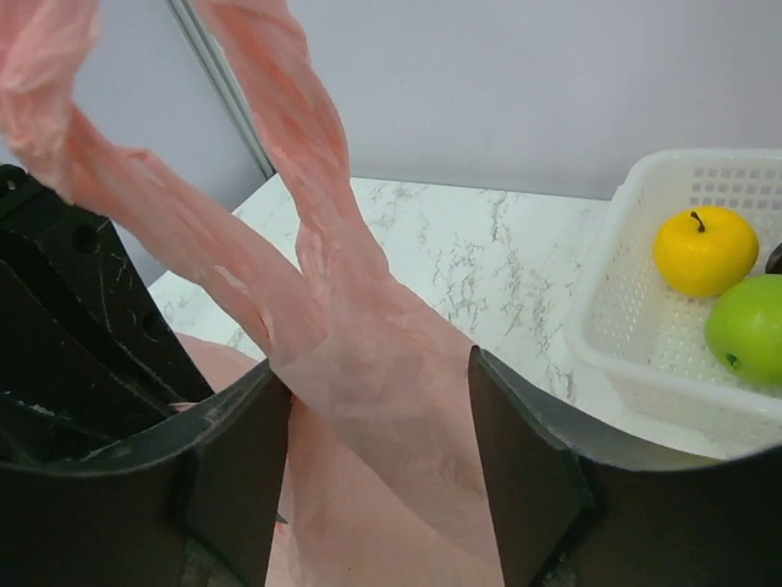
To keep clear of the green apple seen at (745, 318), should the operator jog the gripper to the left or right, as seen in the camera image?
(1) left
(2) right
=> 1
Is less or more of the green apple seen at (745, 318) found on the photo's left half than on its right half?
(1) less
(2) more
=> 1
Which half, bottom or top, does the white lattice basket seen at (631, 329) occupy after the frame is given a three-quarter turn anticlockwise?
(1) top
(2) bottom
=> 2
